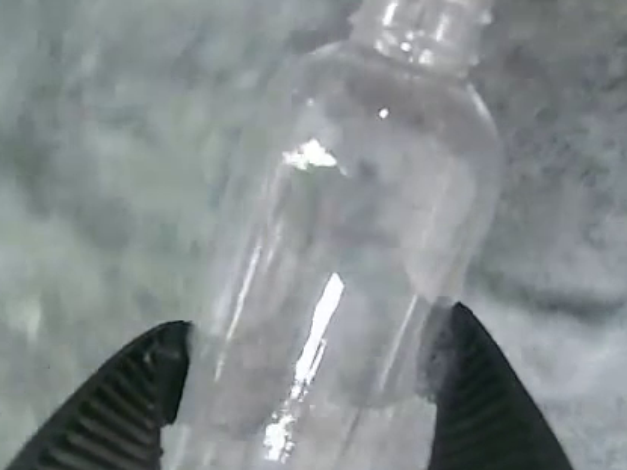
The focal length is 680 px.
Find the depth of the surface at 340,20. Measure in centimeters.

About 12.0 cm.

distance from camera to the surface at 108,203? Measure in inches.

About 5.5 in.

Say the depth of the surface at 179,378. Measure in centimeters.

About 11.9 cm.

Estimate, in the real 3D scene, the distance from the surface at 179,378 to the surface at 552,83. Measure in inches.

About 3.3 in.

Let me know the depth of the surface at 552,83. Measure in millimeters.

About 124 mm.

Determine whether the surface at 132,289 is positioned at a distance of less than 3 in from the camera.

Nope.

